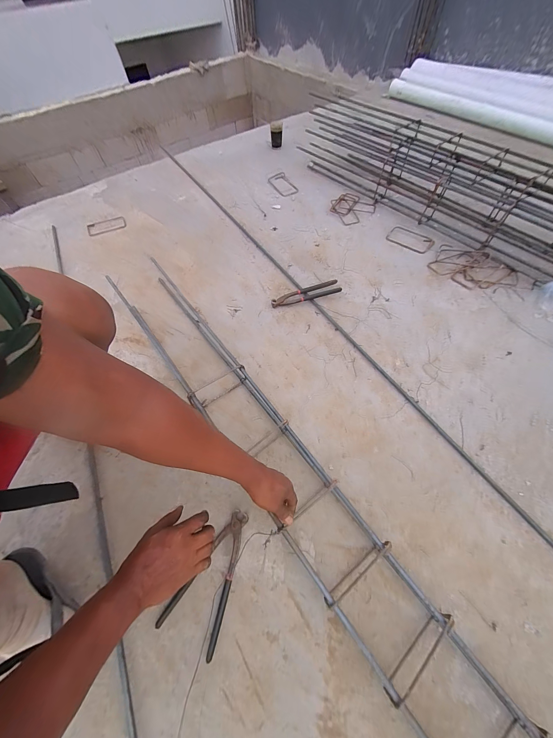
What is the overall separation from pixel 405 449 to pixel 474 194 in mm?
966

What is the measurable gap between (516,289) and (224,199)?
1271 millimetres

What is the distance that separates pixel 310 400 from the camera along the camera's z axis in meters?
0.672

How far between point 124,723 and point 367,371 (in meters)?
0.803

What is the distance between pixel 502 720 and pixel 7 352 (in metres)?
0.790

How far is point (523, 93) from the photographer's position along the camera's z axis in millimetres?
1472

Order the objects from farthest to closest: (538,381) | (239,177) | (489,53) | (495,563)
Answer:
(489,53) > (239,177) > (538,381) > (495,563)

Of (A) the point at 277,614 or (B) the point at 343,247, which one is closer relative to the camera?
(A) the point at 277,614

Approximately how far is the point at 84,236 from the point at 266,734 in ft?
5.227

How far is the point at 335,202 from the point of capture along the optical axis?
115.0cm

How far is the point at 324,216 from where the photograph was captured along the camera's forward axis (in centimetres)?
111.8

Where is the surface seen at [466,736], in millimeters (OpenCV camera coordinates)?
(284, 548, 390)

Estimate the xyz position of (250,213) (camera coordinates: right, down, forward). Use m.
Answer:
(-0.117, -0.706, 1.187)

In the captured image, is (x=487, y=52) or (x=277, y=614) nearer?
(x=277, y=614)

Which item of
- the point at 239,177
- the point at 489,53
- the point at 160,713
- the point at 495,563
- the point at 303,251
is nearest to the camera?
the point at 160,713

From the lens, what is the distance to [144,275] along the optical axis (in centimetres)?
97.6

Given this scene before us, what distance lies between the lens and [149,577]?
1.101ft

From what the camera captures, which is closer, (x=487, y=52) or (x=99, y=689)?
(x=99, y=689)

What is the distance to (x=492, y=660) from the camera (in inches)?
17.08

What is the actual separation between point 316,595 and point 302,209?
4.303 ft

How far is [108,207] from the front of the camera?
1.292 metres

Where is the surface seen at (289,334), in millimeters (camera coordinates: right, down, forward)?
(40, -103, 786)

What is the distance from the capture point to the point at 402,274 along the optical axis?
2.968 ft
